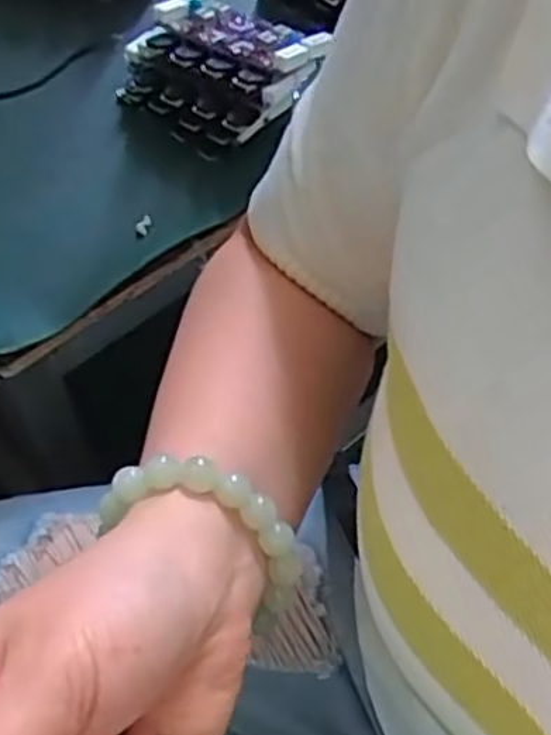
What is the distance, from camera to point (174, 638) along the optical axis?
22.5 centimetres

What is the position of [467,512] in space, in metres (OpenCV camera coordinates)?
(0.054, 0.041, 0.237)

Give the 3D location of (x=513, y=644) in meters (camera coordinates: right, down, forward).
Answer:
(0.066, 0.076, 0.229)

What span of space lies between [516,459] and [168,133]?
16.45 inches

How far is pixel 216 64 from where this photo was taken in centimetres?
52.8

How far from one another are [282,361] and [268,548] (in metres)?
0.104

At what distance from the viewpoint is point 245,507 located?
0.273 metres

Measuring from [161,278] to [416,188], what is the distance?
305mm

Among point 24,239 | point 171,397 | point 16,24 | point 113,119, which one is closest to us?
point 171,397

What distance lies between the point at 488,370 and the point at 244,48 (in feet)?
1.225

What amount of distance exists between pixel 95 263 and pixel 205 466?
27.4 cm

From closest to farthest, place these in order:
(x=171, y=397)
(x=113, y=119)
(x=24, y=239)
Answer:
(x=171, y=397) → (x=24, y=239) → (x=113, y=119)

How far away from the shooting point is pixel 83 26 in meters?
0.661

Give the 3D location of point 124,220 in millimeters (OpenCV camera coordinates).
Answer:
(-94, -91, 533)

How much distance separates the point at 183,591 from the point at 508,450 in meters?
0.098

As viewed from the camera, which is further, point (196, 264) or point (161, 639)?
point (196, 264)

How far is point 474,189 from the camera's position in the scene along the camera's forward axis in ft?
0.757

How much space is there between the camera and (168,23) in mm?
556

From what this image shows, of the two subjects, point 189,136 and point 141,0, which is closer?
point 189,136

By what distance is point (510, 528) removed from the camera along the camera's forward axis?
0.227 metres

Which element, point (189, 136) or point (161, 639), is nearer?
point (161, 639)

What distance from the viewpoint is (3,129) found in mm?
582

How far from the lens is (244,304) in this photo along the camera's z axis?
0.372 meters
